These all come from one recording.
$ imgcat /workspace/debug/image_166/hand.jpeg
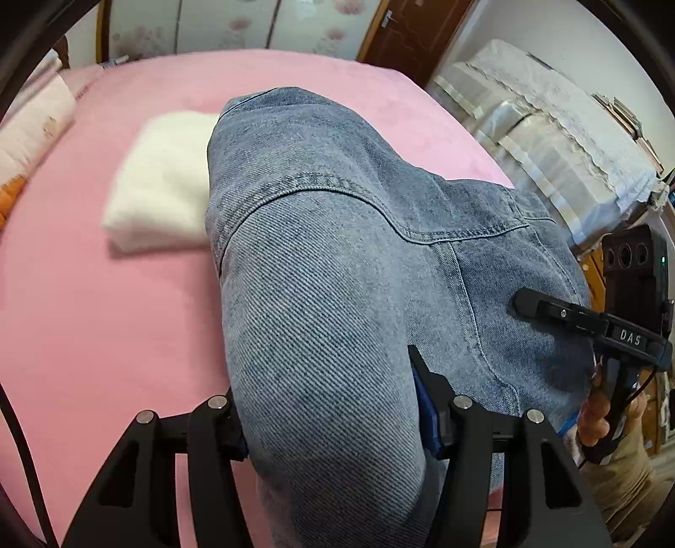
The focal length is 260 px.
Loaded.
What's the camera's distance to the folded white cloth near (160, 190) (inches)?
11 inches
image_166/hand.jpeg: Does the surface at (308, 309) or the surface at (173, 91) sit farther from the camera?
the surface at (173, 91)
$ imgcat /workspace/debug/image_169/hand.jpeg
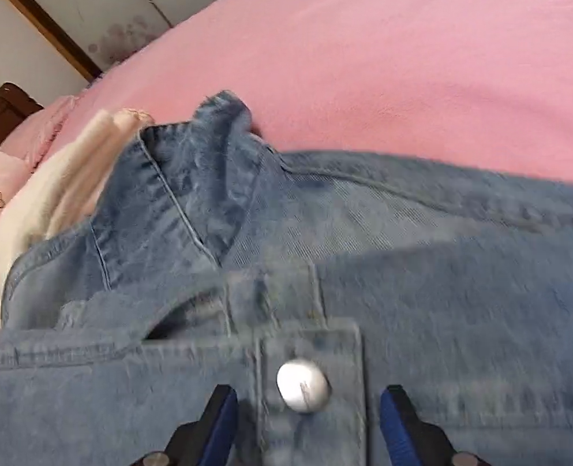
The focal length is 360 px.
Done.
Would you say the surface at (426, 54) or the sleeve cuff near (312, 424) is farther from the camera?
the surface at (426, 54)
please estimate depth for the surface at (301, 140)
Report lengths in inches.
8 inches
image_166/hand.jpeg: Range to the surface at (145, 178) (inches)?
11 inches
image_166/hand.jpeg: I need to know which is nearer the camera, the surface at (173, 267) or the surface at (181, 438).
the surface at (181, 438)
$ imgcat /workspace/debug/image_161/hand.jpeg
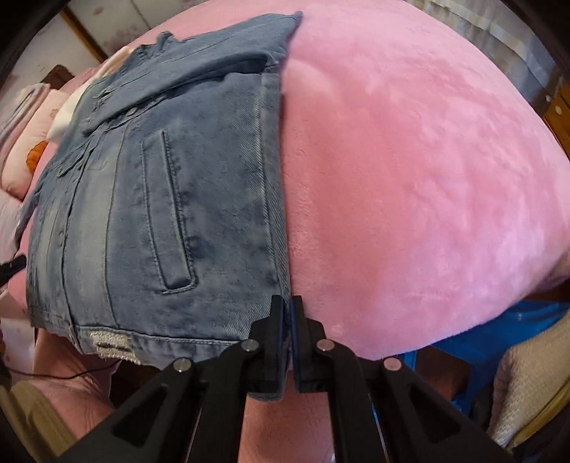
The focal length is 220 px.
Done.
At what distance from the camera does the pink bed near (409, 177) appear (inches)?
4 inches
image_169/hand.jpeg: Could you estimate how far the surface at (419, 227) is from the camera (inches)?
5 inches
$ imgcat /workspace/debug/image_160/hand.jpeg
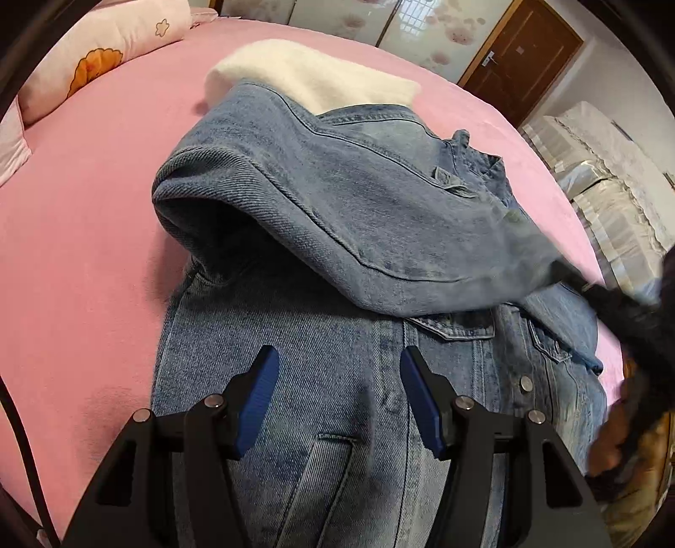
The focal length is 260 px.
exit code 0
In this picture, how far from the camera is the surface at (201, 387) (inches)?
4 inches
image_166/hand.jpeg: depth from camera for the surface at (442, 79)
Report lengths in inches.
54 inches
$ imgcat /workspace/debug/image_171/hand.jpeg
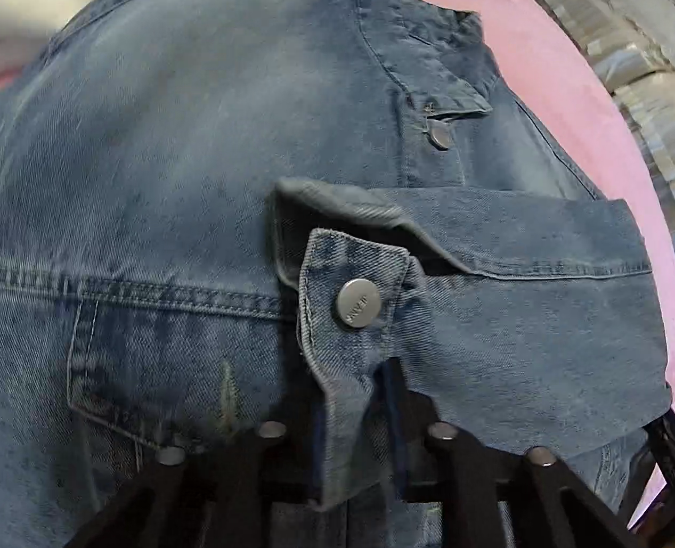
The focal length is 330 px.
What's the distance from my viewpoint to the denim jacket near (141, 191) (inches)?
5 inches
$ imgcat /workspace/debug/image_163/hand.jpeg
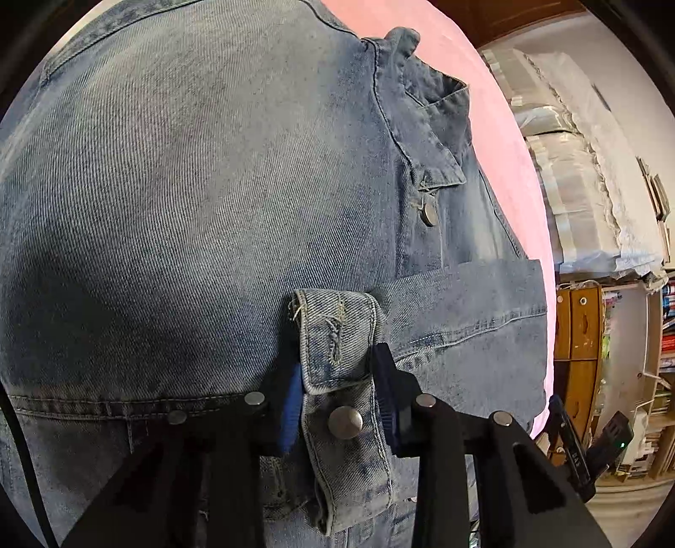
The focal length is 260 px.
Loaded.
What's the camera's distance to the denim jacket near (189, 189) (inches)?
3 inches
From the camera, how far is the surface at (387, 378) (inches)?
4 inches
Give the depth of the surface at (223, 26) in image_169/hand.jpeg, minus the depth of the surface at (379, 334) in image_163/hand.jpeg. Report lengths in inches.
20 inches
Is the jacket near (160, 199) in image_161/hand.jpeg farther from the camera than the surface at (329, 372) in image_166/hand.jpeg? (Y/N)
Y
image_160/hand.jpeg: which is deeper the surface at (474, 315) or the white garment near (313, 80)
the white garment near (313, 80)
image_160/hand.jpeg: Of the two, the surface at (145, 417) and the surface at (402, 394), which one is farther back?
the surface at (402, 394)
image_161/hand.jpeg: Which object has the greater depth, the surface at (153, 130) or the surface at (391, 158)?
the surface at (153, 130)
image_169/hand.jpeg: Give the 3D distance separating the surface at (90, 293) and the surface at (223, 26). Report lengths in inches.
25 inches
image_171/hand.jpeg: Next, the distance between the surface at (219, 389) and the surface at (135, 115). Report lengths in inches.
5 inches
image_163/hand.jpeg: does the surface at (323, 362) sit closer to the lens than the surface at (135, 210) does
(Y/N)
N
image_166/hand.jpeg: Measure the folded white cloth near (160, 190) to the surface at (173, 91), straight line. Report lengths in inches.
25 inches
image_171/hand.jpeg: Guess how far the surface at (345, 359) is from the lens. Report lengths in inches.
5 inches
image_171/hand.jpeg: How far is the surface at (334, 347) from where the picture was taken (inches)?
5 inches
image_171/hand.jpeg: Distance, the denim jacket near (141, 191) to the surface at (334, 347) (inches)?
4 inches
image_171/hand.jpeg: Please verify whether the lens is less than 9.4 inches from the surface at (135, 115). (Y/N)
Y
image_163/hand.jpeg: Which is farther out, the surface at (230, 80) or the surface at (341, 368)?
the surface at (341, 368)
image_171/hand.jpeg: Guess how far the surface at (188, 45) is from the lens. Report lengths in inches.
5 inches
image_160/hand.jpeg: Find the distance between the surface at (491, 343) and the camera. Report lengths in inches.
8 inches
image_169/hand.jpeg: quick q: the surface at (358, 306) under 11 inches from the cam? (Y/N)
Y
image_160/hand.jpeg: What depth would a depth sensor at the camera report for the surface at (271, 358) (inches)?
4 inches
